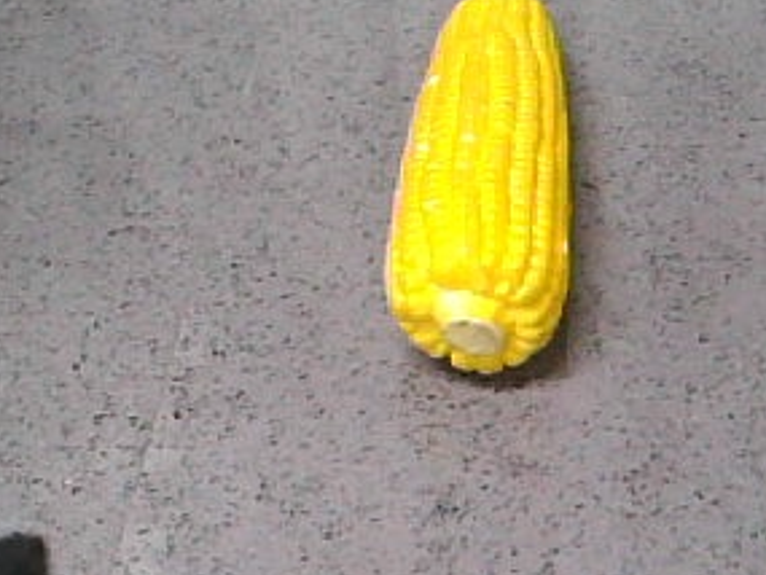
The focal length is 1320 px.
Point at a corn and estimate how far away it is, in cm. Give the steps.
Pixel: (485, 167)
Endpoints: (399, 173), (571, 173)
Apparent size = 571 - 399 = 172 px
True size ~ 5.1 cm
Distance from the camera = focal length * true size / apparent size = 1320 * 5.1 / 172 = 39.1 cm
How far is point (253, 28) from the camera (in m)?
0.515
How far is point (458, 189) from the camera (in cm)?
36.5
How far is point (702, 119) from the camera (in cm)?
45.6
